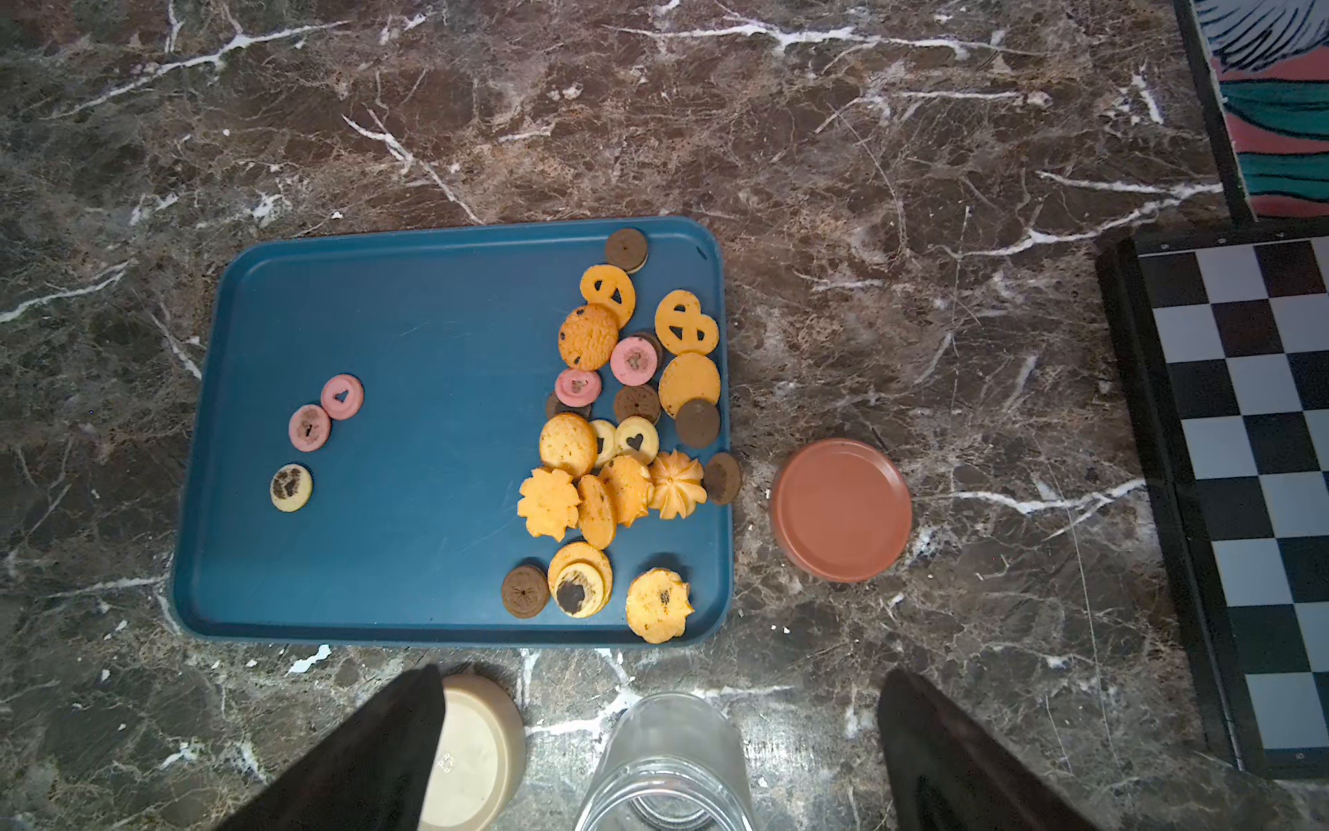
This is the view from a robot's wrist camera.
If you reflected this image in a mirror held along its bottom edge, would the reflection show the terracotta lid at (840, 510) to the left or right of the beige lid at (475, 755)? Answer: Right.
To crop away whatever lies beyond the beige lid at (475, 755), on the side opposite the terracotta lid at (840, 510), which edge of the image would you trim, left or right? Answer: Left.
